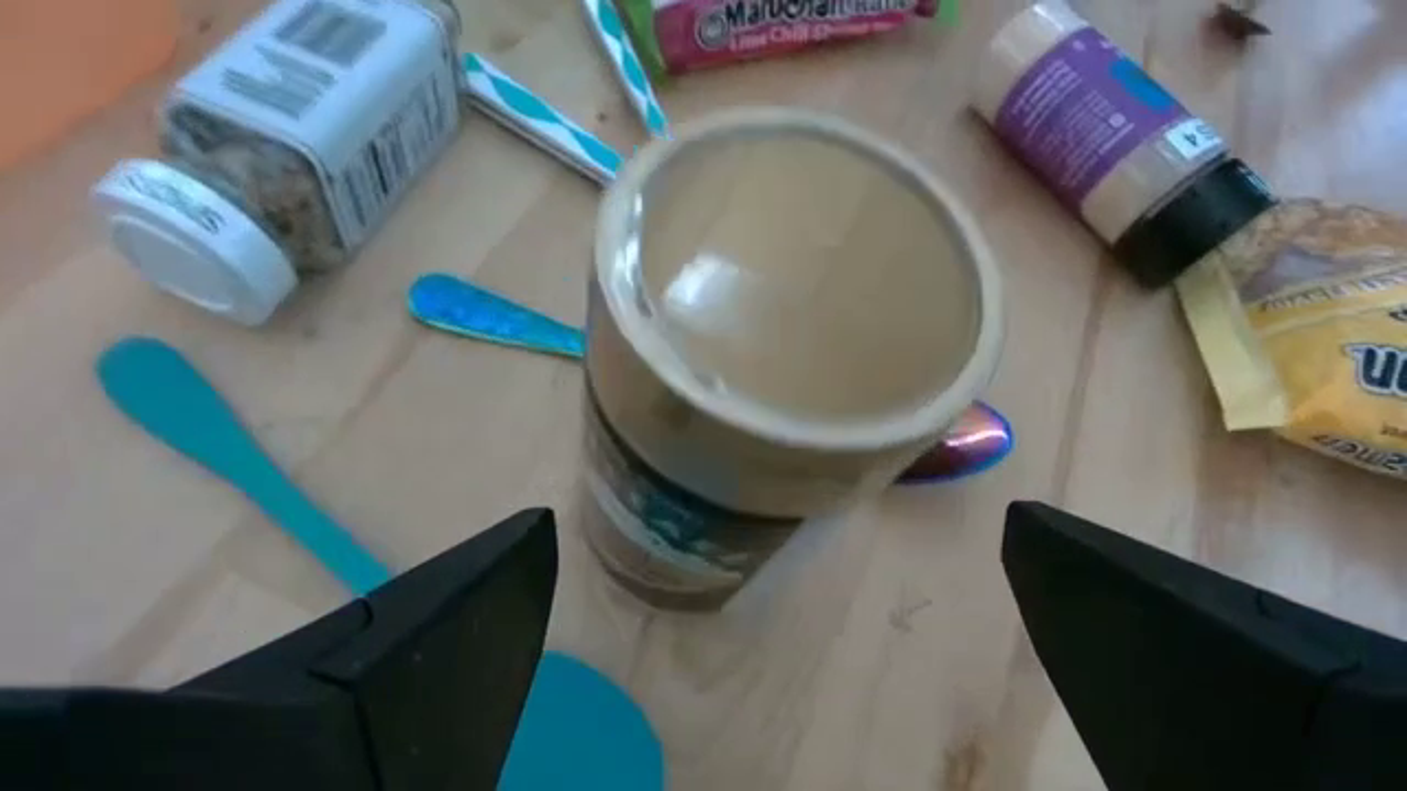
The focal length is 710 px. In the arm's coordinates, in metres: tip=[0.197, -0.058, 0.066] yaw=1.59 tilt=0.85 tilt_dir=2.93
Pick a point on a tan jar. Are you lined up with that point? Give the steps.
Tan jar: pixel (783, 376)
Where the gripper would land if lowered straight down: (775, 526)
Gap right in the image ≈ -0.009 m
Gap up in the image ≈ 0.009 m
Image right, in the arm's axes = (cos(yaw), sin(yaw)) = (cos(1.59), sin(1.59)) = (-0.019, 1.000)
Image up, in the arm's axes = (-sin(yaw), cos(yaw)) = (-1.000, -0.019)
Move = gap right × image right + gap up × image up = -0.009 × (-0.019, 1.000) + 0.009 × (-1.000, -0.019) = (-0.009, -0.009) m
Target = tip + move = (0.197, -0.058) + (-0.009, -0.009) = (0.188, -0.067) m
Length of the move = √((-0.009)² + (-0.009)²) = 0.013 m
Lined up (within 0.02 m)? 0.013 < 0.02, so yes
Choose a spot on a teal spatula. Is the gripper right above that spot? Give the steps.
Teal spatula: pixel (242, 475)
Where the gripper would land if lowered straight down: (775, 526)
Gap right in the image ≈ -0.106 m
Gap up in the image ≈ 0.029 m
Image right, in the arm's axes = (cos(yaw), sin(yaw)) = (cos(1.59), sin(1.59)) = (-0.019, 1.000)
Image up, in the arm's axes = (-sin(yaw), cos(yaw)) = (-1.000, -0.019)
Move = gap right × image right + gap up × image up = -0.106 × (-0.019, 1.000) + 0.029 × (-1.000, -0.019) = (-0.027, -0.107) m
Target = tip + move = (0.197, -0.058) + (-0.027, -0.107) = (0.170, -0.165) m
Length of the move = √((-0.027)² + (-0.107)²) = 0.110 m
Lined up (within 0.02 m)? 0.110 ≥ 0.02, so no
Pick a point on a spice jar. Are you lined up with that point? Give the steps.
Spice jar: pixel (251, 132)
Where the gripper would land if lowered straight down: (775, 526)
Gap right in the image ≈ -0.113 m
Gap up in the image ≈ 0.102 m
Image right, in the arm's axes = (cos(yaw), sin(yaw)) = (cos(1.59), sin(1.59)) = (-0.019, 1.000)
Image up, in the arm's axes = (-sin(yaw), cos(yaw)) = (-1.000, -0.019)
Move = gap right × image right + gap up × image up = -0.113 × (-0.019, 1.000) + 0.102 × (-1.000, -0.019) = (-0.100, -0.115) m
Target = tip + move = (0.197, -0.058) + (-0.100, -0.115) = (0.097, -0.173) m
Length of the move = √((-0.100)² + (-0.115)²) = 0.152 m
Lined up (within 0.02 m)? 0.152 ≥ 0.02, so no
